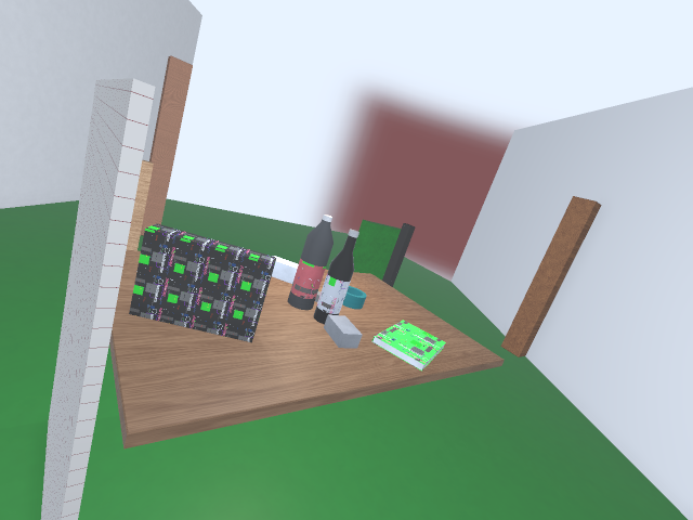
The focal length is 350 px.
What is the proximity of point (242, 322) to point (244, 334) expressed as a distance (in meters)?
0.03

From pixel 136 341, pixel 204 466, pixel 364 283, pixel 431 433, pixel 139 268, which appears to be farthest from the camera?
pixel 431 433

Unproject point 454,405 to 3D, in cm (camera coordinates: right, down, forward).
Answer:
(66.5, 89.8, 213.3)

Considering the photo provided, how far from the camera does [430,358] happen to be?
1036 mm

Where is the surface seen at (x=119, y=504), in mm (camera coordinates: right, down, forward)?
(-671, 722, 1023)

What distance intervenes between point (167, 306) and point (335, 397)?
17.12 inches

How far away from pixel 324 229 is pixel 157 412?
663mm

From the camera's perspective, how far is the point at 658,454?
6.680ft

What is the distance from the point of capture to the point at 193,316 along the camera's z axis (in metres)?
0.81

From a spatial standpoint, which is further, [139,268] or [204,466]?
[204,466]

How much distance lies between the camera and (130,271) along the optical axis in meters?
0.99

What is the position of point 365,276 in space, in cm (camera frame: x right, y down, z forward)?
(9.6, 8.5, 175.3)

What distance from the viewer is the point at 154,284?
2.549 ft

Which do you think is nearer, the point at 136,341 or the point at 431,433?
the point at 136,341

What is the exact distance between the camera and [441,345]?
3.806ft

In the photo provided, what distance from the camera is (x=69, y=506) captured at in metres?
0.49

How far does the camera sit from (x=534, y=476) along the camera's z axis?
174.7cm

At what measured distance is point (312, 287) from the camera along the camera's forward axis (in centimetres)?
110.7

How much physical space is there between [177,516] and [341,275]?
2.882 feet

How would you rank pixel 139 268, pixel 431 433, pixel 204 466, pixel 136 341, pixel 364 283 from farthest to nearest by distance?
pixel 431 433, pixel 364 283, pixel 204 466, pixel 139 268, pixel 136 341

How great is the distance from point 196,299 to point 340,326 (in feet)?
1.28
